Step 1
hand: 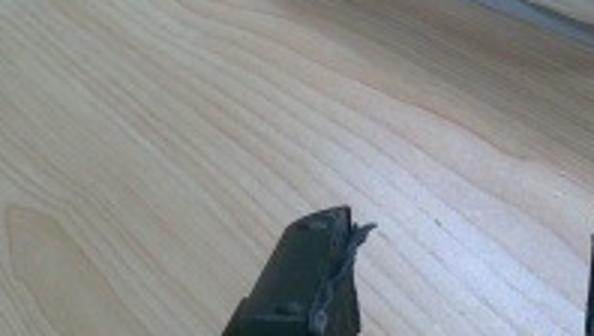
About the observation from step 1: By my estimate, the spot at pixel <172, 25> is 30.2 cm from the camera.
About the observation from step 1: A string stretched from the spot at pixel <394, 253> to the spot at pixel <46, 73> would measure 19.2 cm.
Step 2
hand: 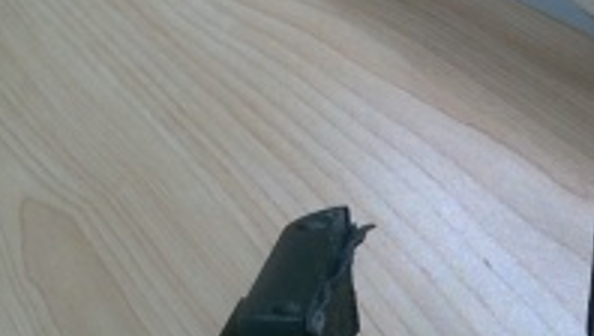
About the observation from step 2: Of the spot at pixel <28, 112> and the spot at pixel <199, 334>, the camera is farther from the spot at pixel <28, 112>.
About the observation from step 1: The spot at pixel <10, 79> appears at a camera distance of 32.1 cm.
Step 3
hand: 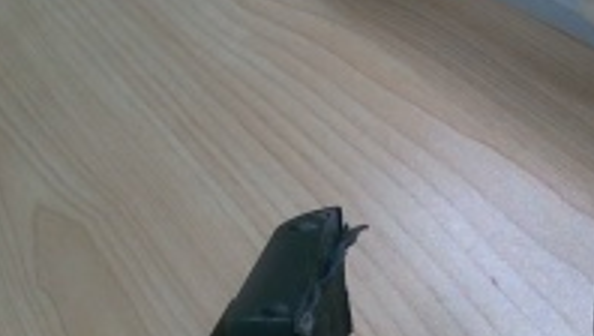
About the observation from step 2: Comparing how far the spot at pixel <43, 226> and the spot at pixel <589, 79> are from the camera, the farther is the spot at pixel <43, 226>.
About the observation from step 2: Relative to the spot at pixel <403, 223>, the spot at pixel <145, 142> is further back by 5.7 cm.
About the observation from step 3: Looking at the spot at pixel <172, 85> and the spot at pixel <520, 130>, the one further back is the spot at pixel <172, 85>.
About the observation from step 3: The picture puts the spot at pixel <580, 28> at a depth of 20.2 cm.
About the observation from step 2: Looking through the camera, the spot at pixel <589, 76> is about 19.5 cm away.
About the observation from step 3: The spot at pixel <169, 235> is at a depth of 22.7 cm.
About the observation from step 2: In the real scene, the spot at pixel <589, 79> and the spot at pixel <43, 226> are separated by 19.1 cm, point to point.
